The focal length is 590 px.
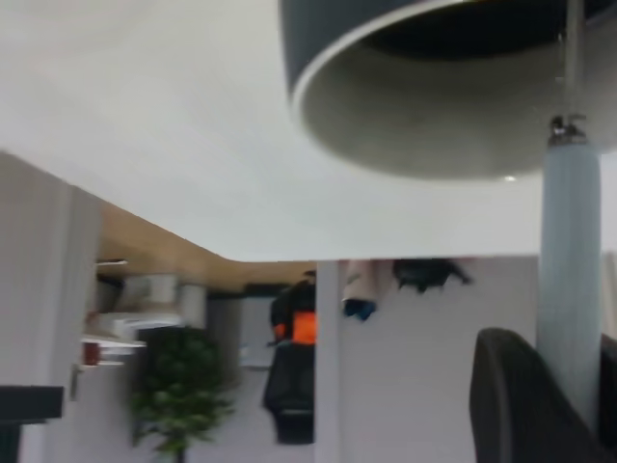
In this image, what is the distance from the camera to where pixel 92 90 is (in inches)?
11.82

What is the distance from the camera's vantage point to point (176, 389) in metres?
4.91

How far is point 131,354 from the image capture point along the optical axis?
16.260 feet

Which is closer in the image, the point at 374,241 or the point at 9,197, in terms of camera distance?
the point at 374,241

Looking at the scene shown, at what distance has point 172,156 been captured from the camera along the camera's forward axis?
0.38 meters

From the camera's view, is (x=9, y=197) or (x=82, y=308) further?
(x=82, y=308)

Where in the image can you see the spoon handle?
(570,279)

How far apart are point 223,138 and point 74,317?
5.145 feet

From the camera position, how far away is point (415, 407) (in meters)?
1.34

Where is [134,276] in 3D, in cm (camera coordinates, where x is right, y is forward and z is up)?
(-149.2, 490.4, -31.3)

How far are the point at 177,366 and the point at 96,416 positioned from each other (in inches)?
29.07

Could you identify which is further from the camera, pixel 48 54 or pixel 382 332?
pixel 382 332

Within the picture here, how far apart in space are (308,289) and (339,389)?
1.82 m

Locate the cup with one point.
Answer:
[319, 29]

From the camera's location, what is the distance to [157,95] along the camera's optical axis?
0.996 feet

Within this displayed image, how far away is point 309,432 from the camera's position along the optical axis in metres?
3.19

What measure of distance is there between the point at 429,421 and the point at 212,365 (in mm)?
4034

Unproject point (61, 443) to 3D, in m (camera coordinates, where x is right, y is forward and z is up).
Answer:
(-0.682, 1.604, -0.551)

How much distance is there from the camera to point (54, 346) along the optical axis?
165.8cm
